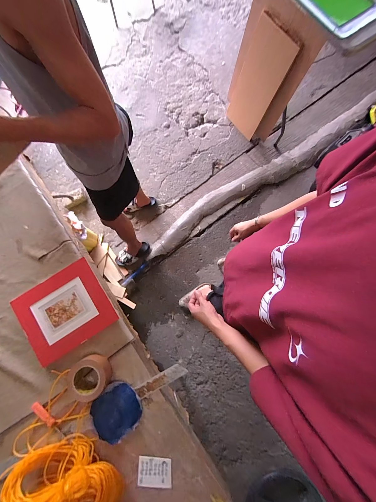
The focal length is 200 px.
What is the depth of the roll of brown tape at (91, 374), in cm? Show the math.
Edge pixels: (90, 354), (90, 402)
Actual span ~ 14.4 cm
Apparent span = 402 - 354 = 48 px
Distance from the camera = focal length * actual span / apparent span = 200 * 14.4 / 48 = 60.0 cm
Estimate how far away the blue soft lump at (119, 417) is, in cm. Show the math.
Edge pixels: (135, 392), (97, 434)
Actual span ~ 17.4 cm
Apparent span = sqrt((135 - 97)**2 + (434 - 392)**2) = 57 px
Distance from the camera = focal length * actual span / apparent span = 200 * 17.4 / 57 = 61.1 cm
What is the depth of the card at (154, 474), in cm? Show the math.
Edge pixels: (137, 472), (171, 472)
Actual span ~ 10.1 cm
Apparent span = 171 - 137 = 34 px
Distance from the camera = focal length * actual span / apparent span = 200 * 10.1 / 34 = 59.4 cm
